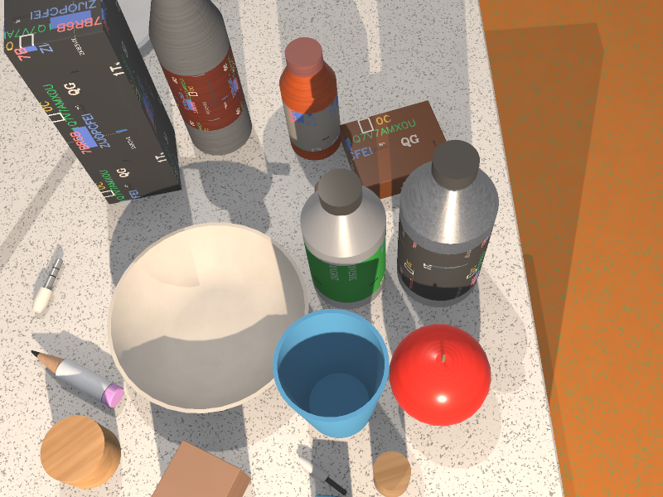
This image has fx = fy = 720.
pixel column 392, row 372 camera range: 52.9 centimeters
the plug at pixel column 320, row 474 depth from viewpoint: 53.9 centimeters
farther item, the cylinder at pixel column 391, row 474 vs pixel column 167, row 96: pixel column 167, row 96
point-to-point distance the bottle at pixel column 345, row 240–the box at pixel column 95, row 92: 21.4 centimeters
distance the plug at pixel column 320, row 474 to the cylinder at pixel column 391, row 474: 6.2 centimeters
